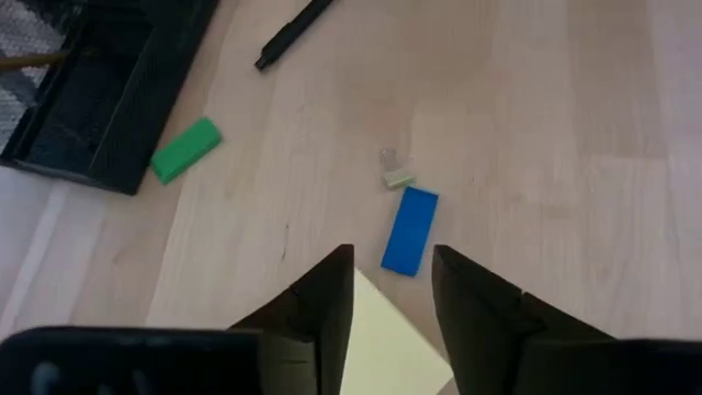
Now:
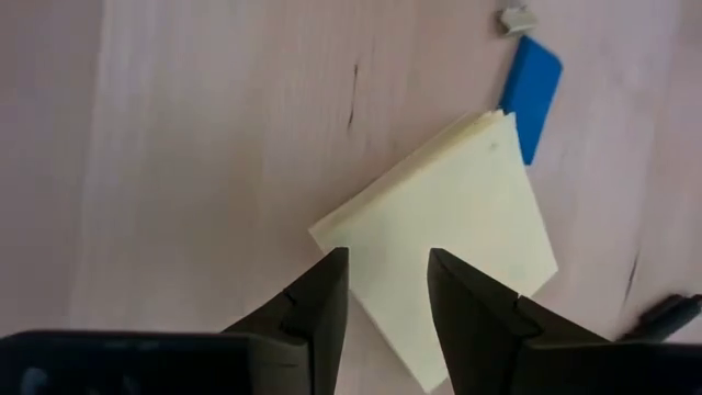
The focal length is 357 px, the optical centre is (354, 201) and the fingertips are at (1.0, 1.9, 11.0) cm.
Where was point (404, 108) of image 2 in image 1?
[318, 244]
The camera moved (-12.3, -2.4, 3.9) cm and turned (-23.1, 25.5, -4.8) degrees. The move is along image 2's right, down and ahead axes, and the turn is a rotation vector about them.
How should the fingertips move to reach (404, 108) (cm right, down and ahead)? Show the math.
In image 1: (318, 244)
Lens distortion: small
With the camera's turn undone = (318, 244) rotated by (23.1, -25.5, 4.8) degrees = (132, 77)
Disparity in x = 132 - 404 = -272 px
Pixels from centre = 132 - 354 = -222 px
Depth = (focal length * move right - pixels from centre * move ahead) / disparity = (357 * (-12.3) - (-222) * 3.9) / (-272) = (-4391.1 - (-865.8)) / (-272) = -3525.3 / (-272) = 13.0 cm
Right of the camera = (x - centre x) * depth / focal length = (404 - 354) * 13.0 / 357 = 1.8 cm
Down from the camera = (y - centre y) * depth / focal length = (108 - 201) * 13.0 / 357 = -3.4 cm
Offset = (right, down, depth) - fingertips = (1.8, -3.4, 13.0) - (1.0, 1.9, 11.0) = (0.8, -5.3, 2.0) cm
Between the fingers? no
